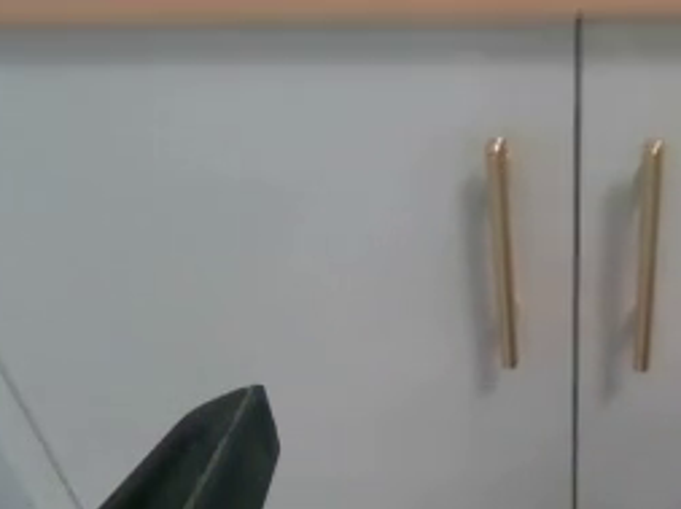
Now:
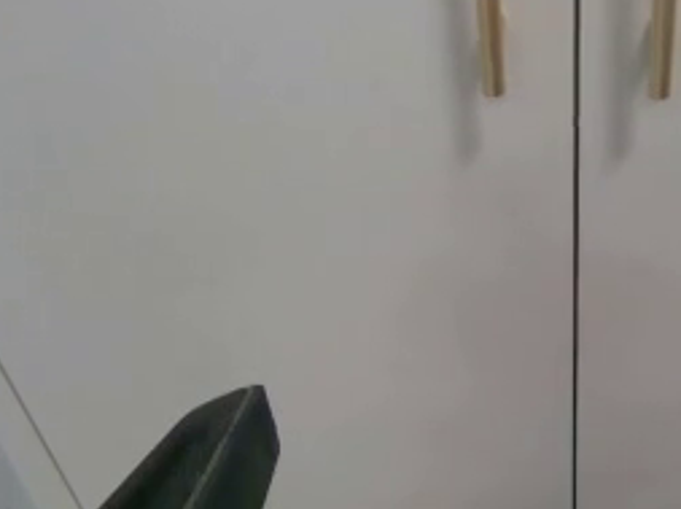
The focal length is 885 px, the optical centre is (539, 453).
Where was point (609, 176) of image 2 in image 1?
[602, 407]
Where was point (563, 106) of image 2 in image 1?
[565, 360]
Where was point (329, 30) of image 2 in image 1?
[376, 309]
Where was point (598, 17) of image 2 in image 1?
[593, 304]
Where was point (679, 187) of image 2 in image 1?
[659, 415]
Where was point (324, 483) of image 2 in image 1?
out of view
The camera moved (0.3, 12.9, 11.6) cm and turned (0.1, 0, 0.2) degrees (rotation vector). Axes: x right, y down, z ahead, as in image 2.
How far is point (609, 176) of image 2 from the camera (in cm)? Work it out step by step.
Same point in image 1: (602, 407)
Lens distortion: small
With the camera's turn undone = (602, 407) rotated by (-0.1, 0, -0.2) degrees = (602, 408)
Disparity in y = 408 - 176 = 232 px
Pixels from centre = 408 - 453 = -45 px
Depth = (focal length × move down - pixels from centre × move ahead) / disparity = (885 × 12.9 - (-45) × 11.6) / 232 = (11416.5 - (-522)) / 232 = 11938.5 / 232 = 51.5 cm
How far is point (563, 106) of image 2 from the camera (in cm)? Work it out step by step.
Same point in image 1: (565, 360)
Lens distortion: small
With the camera's turn undone = (565, 360) rotated by (-0.1, 0, -0.2) degrees = (565, 361)
Disparity in y = 361 - 106 = 255 px
Pixels from centre = 361 - 453 = -92 px
Depth = (focal length × move down - pixels from centre × move ahead) / disparity = (885 × 12.9 - (-92) × 11.6) / 255 = (11416.5 - (-1067.2)) / 255 = 12483.7 / 255 = 49.0 cm
